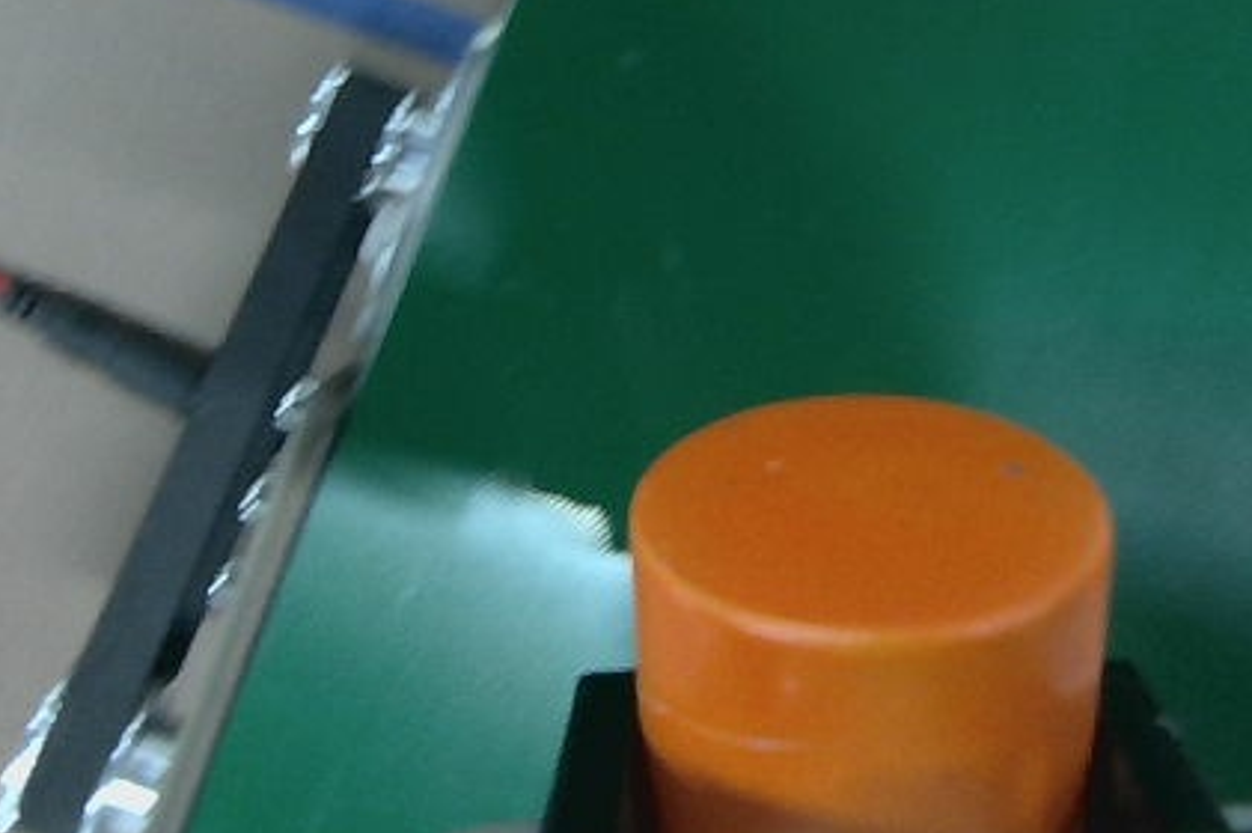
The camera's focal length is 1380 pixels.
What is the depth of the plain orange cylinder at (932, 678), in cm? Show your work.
True span ≈ 4.3 cm
Edge pixels: (640, 678), (1098, 678)
Span in the image = 1098 - 640 = 458 px
Depth = focal length × true span / span in the image = 1380 × 4.3 / 458 = 13.0 cm
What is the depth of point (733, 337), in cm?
19.5
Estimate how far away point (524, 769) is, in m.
0.200
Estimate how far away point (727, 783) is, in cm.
12.4
